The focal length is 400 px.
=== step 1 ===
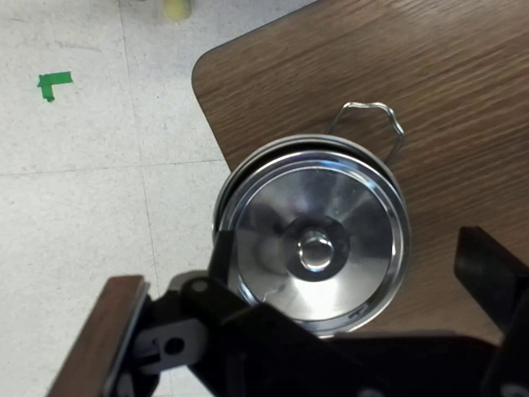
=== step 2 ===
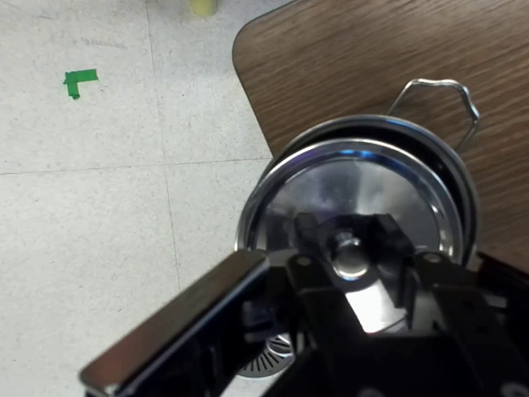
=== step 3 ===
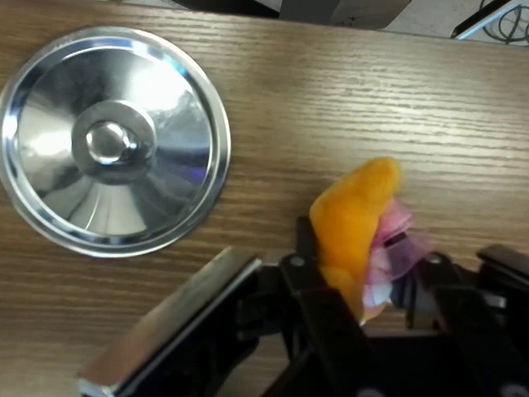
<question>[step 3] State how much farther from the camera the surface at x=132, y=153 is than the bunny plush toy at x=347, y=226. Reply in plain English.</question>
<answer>Relative to the camera, the surface at x=132, y=153 is deeper than the bunny plush toy at x=347, y=226 by 4 cm.</answer>
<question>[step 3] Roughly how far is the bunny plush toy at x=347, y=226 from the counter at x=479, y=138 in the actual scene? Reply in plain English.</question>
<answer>The distance of the bunny plush toy at x=347, y=226 from the counter at x=479, y=138 is about 10 cm.</answer>
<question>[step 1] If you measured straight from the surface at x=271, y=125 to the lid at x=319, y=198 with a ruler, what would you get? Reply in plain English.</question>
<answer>Straight-line distance, the surface at x=271, y=125 to the lid at x=319, y=198: 7 cm.</answer>
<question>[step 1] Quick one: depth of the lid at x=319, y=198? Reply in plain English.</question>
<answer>The range from the camera to the lid at x=319, y=198 is 17 cm.</answer>
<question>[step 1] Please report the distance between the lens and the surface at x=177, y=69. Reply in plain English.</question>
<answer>The surface at x=177, y=69 is at a depth of 90 cm.</answer>
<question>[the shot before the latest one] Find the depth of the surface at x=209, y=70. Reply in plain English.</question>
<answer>In camera coordinates, the surface at x=209, y=70 has a depth of 88 cm.</answer>
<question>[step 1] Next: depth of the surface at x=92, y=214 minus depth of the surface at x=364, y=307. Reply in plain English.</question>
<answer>The additional distance from the camera to the surface at x=92, y=214, beyond the surface at x=364, y=307, is 80 cm.</answer>
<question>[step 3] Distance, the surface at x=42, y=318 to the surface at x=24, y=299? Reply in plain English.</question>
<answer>From the surface at x=42, y=318 to the surface at x=24, y=299 it is 1 cm.</answer>
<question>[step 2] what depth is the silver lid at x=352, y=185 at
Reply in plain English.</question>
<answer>The picture puts the silver lid at x=352, y=185 at a depth of 17 cm.</answer>
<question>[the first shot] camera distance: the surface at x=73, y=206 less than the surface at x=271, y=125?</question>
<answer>No</answer>
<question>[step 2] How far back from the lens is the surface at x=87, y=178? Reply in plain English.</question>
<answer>The distance from the camera to the surface at x=87, y=178 comes out to 96 cm.</answer>
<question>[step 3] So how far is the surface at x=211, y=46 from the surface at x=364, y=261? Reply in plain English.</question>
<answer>Going straight from the surface at x=211, y=46 to the surface at x=364, y=261 covers 12 cm.</answer>
